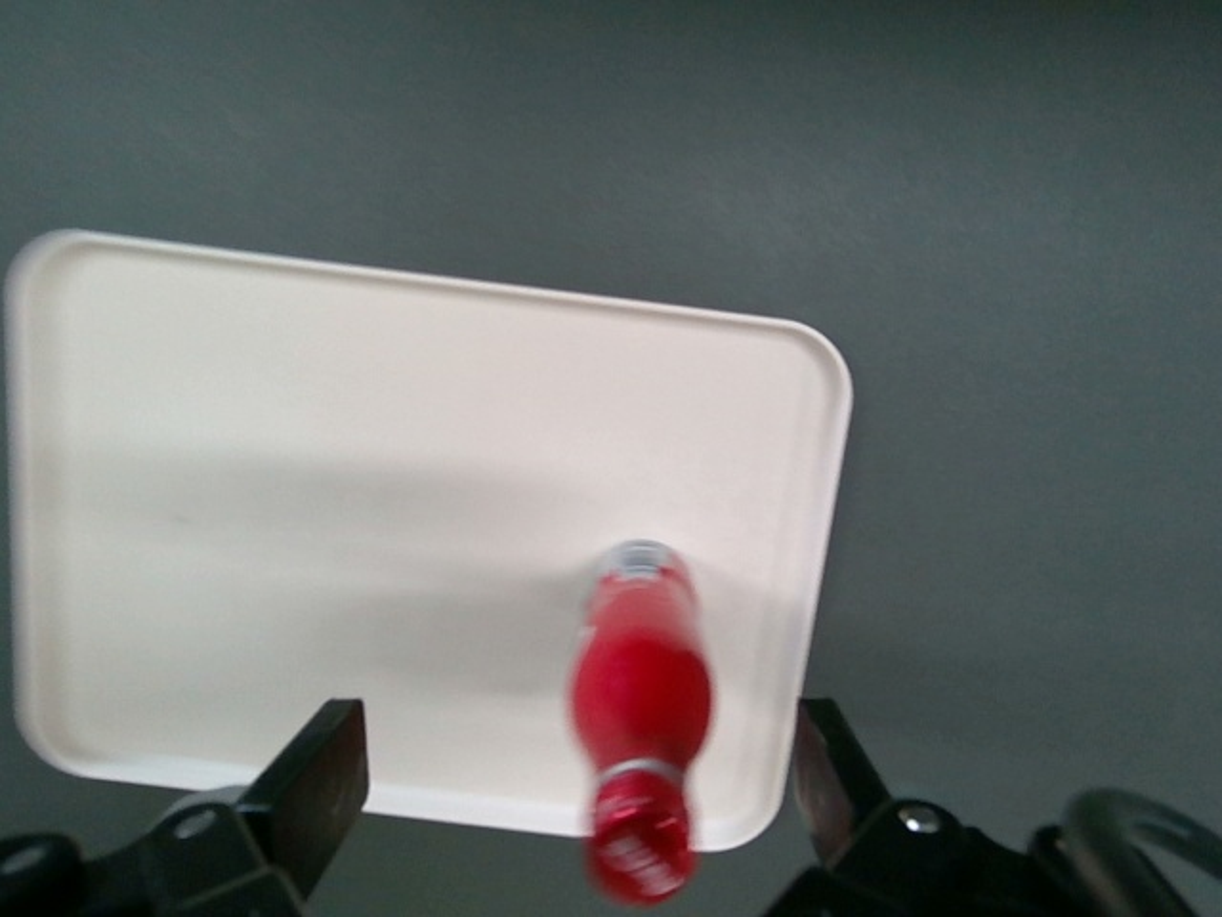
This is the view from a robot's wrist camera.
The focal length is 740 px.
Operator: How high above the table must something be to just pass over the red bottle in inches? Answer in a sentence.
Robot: It reaches 7.2in.
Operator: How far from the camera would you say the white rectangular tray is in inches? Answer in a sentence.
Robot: Its depth is about 13.4in.
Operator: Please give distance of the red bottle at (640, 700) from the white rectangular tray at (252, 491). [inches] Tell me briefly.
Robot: Looks like 8.9in.
